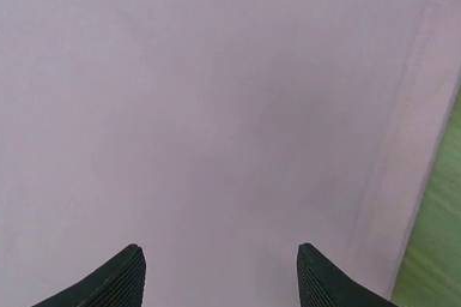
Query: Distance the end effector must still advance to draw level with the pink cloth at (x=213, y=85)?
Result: 11.3 cm or so.
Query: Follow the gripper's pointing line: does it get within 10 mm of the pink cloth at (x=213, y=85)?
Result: no
